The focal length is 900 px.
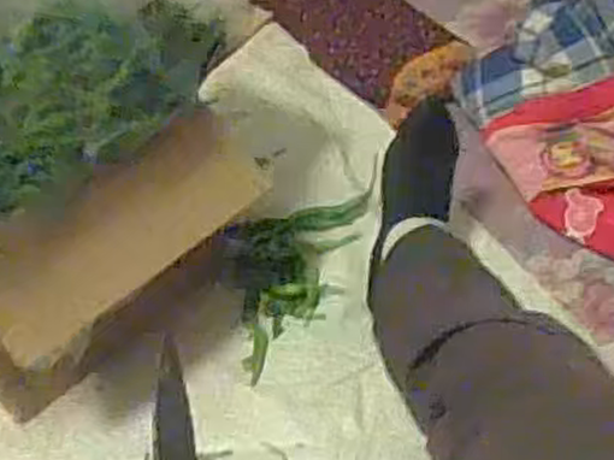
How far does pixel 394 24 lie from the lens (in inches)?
41.08

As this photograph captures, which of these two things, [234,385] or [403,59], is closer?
[234,385]

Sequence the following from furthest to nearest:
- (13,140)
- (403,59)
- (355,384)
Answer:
(403,59)
(355,384)
(13,140)

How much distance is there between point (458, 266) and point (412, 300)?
1.73 inches

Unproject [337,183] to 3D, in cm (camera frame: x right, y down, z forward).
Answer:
(3.2, -4.7, 89.5)

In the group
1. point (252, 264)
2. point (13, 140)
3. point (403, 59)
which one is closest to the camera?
point (13, 140)

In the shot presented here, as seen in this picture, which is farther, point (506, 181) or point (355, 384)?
point (506, 181)

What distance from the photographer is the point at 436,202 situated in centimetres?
75.1

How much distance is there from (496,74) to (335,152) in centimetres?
18.4

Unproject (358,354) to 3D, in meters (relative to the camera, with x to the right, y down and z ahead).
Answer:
(0.043, 0.101, 0.739)

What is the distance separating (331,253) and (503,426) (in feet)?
1.31

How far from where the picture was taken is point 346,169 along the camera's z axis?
908 mm

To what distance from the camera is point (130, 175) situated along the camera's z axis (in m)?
0.66

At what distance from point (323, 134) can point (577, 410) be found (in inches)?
22.50

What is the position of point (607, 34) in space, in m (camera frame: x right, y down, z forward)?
(0.268, -0.175, 0.777)

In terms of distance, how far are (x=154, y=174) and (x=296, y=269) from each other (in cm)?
19.3

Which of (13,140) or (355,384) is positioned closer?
(13,140)

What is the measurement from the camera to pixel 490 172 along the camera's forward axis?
0.85 m

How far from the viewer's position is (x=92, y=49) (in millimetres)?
651

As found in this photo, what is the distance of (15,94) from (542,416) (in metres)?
0.42

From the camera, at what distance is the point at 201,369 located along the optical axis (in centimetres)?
74.4

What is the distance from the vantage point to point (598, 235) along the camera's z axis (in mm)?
787

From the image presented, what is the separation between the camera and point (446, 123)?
752 mm
